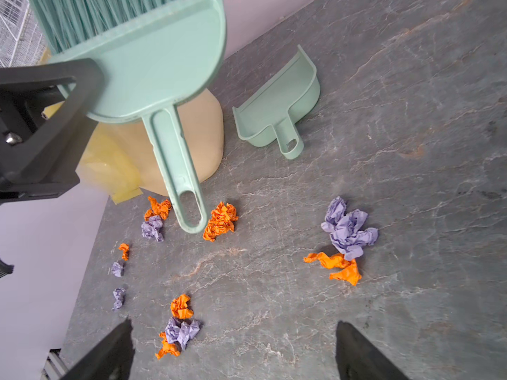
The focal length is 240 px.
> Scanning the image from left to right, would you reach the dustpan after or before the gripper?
after
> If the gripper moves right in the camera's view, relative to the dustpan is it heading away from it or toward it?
toward it
